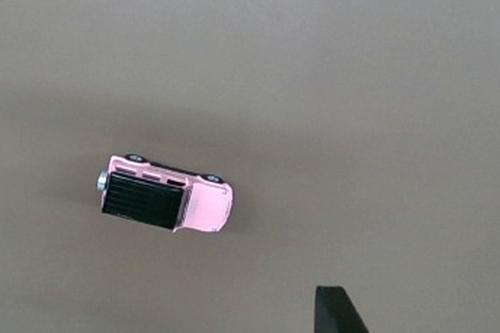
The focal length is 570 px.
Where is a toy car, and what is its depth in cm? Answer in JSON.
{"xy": [141, 189], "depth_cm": 52.5}
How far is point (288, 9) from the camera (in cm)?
54.7
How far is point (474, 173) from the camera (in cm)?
56.5
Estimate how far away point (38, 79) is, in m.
0.57
